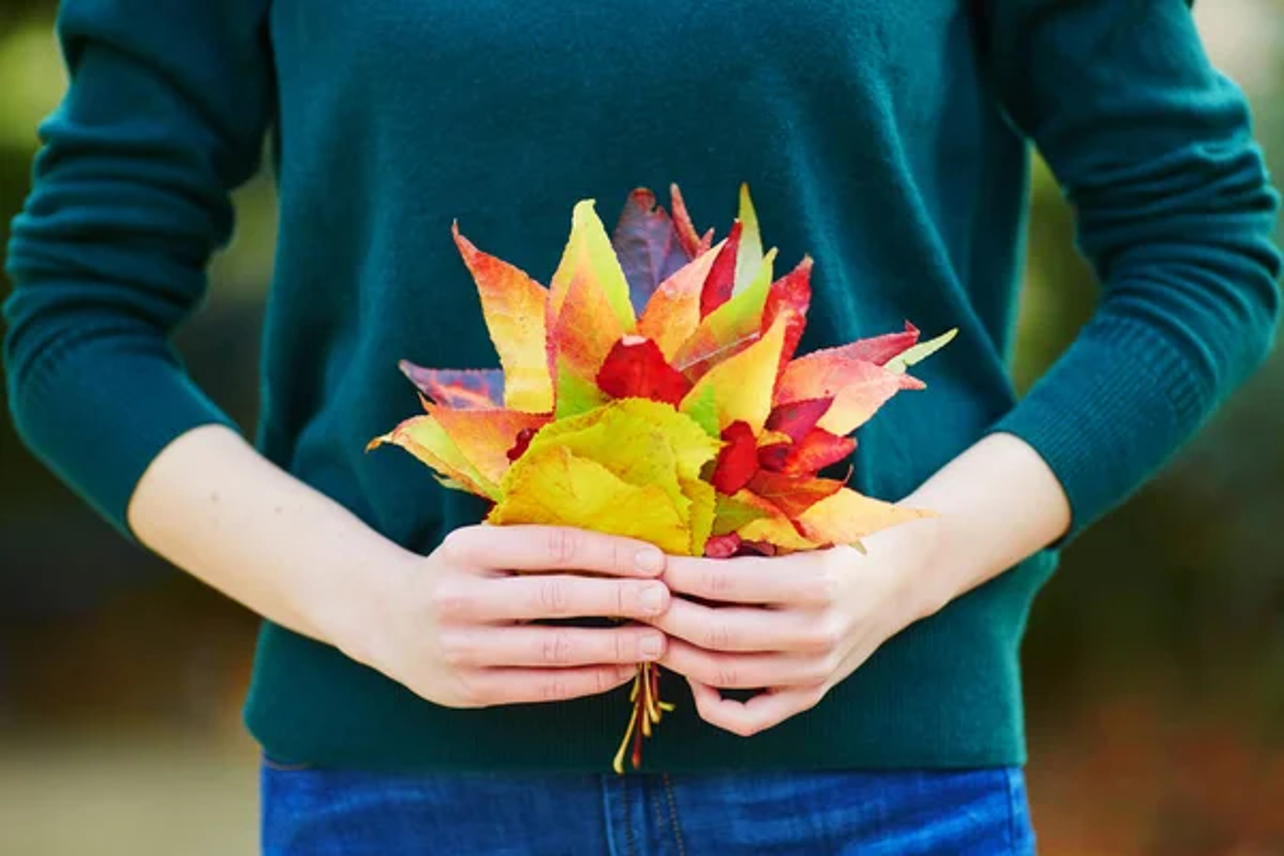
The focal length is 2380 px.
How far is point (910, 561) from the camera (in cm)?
123.7
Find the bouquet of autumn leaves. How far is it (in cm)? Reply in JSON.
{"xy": [662, 401], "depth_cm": 108.1}
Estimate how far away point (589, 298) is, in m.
1.079
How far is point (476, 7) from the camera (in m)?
1.289
